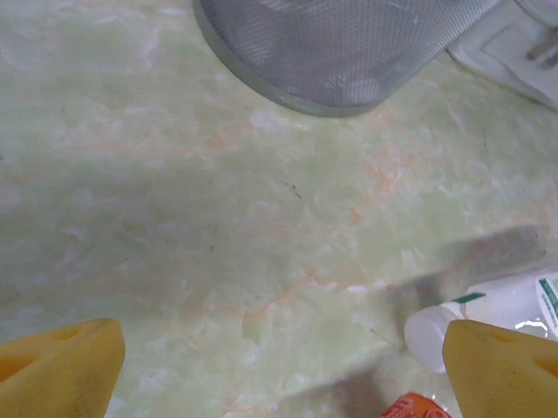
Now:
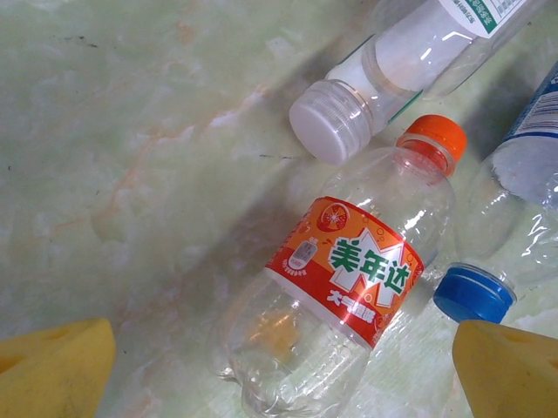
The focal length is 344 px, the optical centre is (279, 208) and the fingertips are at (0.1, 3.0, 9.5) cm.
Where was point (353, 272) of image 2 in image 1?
out of view
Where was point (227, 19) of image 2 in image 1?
[384, 223]
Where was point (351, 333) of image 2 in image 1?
out of view
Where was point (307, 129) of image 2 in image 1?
[419, 333]
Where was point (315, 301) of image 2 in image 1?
out of view
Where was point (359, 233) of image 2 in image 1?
out of view
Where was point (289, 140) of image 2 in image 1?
[393, 328]
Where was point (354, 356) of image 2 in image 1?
out of view
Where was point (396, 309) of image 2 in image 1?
out of view
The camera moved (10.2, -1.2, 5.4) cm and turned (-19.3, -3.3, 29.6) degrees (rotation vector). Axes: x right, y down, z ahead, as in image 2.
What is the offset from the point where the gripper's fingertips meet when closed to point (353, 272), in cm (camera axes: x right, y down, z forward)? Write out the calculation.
In image 1: out of view, so can't triangulate
Depth by eye ≈ 13.0 cm
Right of the camera = (x − centre x) × depth ÷ focal length = (353 − 279) × 13.0 ÷ 344 = 2.8 cm
Down from the camera = (y − centre y) × depth ÷ focal length = (272 − 208) × 13.0 ÷ 344 = 2.4 cm
Offset = (right, down, depth) − fingertips = (2.8, 2.4, 13.0) − (0.1, 3.0, 9.5) = (2.7, -0.6, 3.5) cm
Is that point where the fingertips would close? no
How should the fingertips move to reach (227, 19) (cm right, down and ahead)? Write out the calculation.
In image 1: (384, 223)
Lens distortion: small
Without the rotation = (384, 223) rotated by (19.3, 3.3, -29.6) degrees = (376, 43)
Shift in x = 376 − 227 = 149 px
Pixels from centre = 376 − 279 = 97 px
Depth = (focal length × move right − pixels from centre × move ahead) ÷ shift = (344 × 10.2 − 97 × 5.4) ÷ 149 = (3508.8 − 523.8) ÷ 149 = 2985 ÷ 149 = 20.0 cm
Right of the camera ≈ -3.0 cm
Down from the camera ≈ -11.1 cm
Offset = (right, down, depth) − fingertips = (-3.0, -11.1, 20.0) − (0.1, 3.0, 9.5) = (-3.1, -14.1, 10.5) cm
Is that point where the fingertips would close? no
